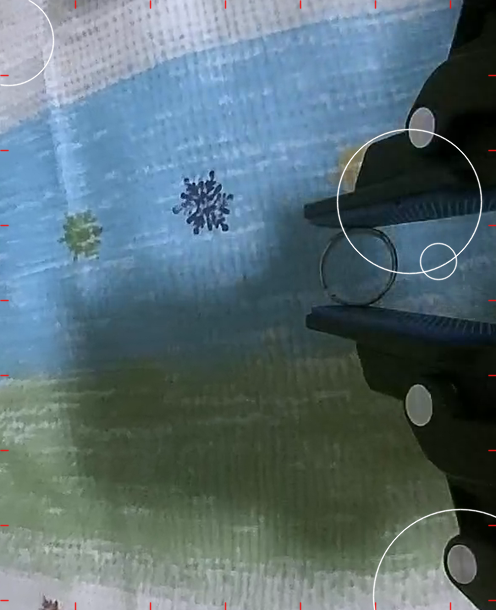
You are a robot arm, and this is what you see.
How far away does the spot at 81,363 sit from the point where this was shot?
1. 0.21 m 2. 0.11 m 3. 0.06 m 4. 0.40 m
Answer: 1
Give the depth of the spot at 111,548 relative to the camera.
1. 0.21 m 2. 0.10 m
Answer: 1
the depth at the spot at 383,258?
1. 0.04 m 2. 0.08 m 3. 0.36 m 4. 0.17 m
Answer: 4
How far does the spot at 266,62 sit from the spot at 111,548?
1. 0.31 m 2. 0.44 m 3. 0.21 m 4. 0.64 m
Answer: 3
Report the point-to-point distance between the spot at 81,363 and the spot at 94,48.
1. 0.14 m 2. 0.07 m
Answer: 1
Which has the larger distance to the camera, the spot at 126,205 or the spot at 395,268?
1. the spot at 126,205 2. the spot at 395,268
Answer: 1
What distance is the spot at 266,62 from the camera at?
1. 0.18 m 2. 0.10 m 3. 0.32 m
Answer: 1
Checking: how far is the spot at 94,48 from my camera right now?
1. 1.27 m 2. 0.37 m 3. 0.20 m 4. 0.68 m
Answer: 3
